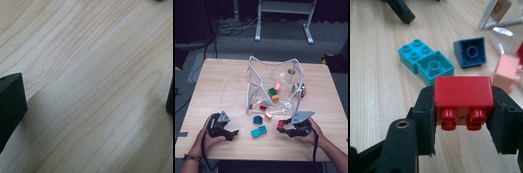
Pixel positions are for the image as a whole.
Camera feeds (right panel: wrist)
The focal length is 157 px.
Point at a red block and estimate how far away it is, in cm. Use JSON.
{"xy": [463, 95], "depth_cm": 8.7}
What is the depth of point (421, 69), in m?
0.167
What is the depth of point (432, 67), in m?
0.176
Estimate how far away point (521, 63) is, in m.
0.203
